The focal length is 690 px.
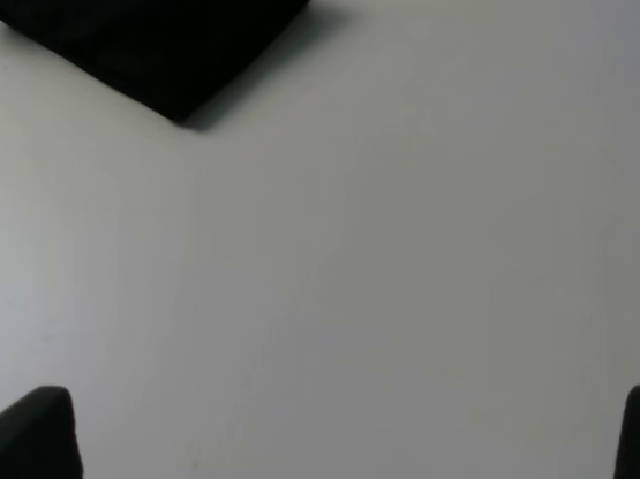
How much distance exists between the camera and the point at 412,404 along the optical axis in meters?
0.36

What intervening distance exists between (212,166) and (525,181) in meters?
0.20

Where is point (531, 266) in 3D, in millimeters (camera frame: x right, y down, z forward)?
(120, 15, 398)

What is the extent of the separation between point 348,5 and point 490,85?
0.14 m

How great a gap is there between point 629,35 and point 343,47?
20.9cm

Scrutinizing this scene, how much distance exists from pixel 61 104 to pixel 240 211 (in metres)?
0.17

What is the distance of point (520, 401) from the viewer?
0.35 meters

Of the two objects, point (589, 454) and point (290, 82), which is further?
point (290, 82)

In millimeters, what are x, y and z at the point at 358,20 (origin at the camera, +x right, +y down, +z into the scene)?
(30, -171, 543)

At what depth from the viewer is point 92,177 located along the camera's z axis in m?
0.46

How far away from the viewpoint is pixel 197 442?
35.0 centimetres

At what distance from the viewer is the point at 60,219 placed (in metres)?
0.44

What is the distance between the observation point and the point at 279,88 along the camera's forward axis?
50.1 centimetres

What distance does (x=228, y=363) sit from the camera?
1.232 feet

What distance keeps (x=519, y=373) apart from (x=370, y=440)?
0.276ft

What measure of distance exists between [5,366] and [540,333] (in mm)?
289

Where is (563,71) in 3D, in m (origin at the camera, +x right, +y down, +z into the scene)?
(0.173, -0.119, 0.496)

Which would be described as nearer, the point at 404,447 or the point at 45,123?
the point at 404,447

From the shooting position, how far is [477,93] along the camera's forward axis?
0.49 meters

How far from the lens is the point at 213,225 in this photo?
0.43 m
